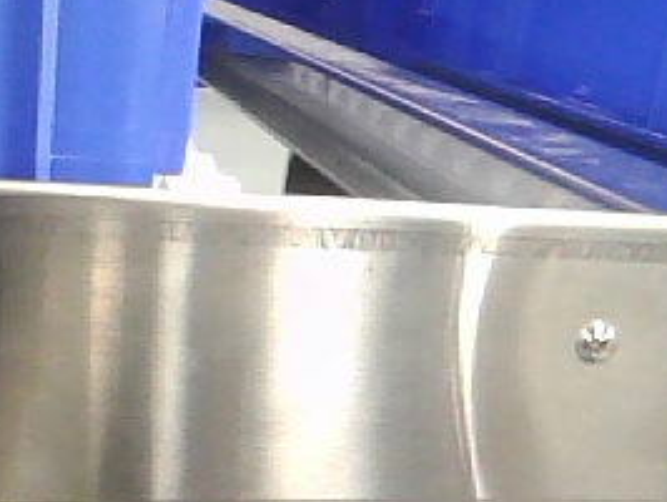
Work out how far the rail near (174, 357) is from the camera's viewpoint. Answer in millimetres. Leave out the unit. 234
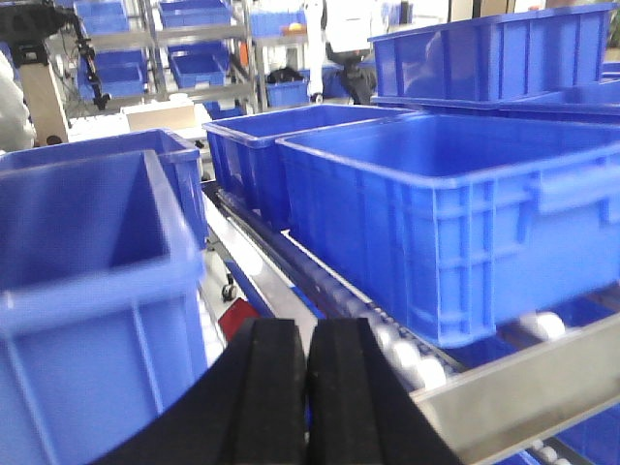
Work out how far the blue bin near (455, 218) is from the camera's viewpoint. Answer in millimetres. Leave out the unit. 417
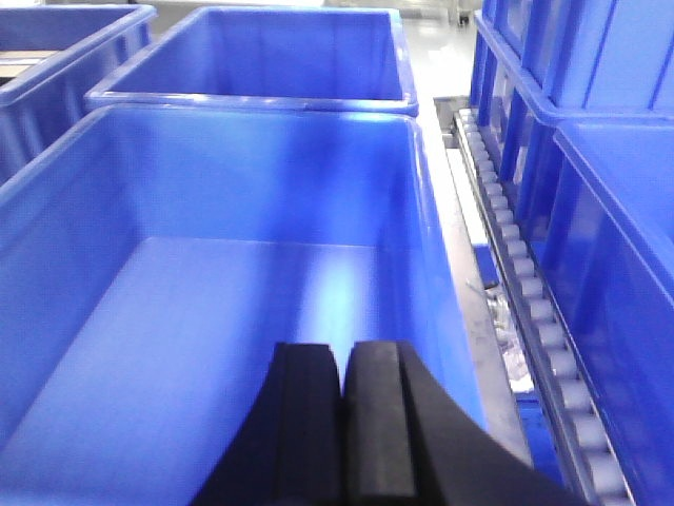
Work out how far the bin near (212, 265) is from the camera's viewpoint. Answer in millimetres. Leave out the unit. 550
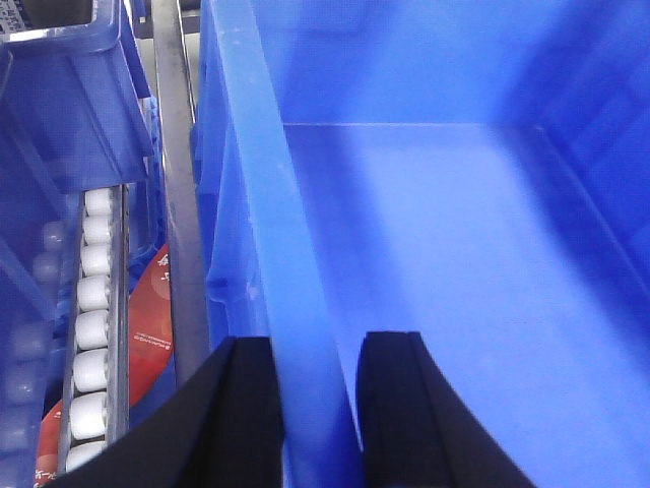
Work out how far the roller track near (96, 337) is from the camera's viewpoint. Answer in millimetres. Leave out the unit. 414
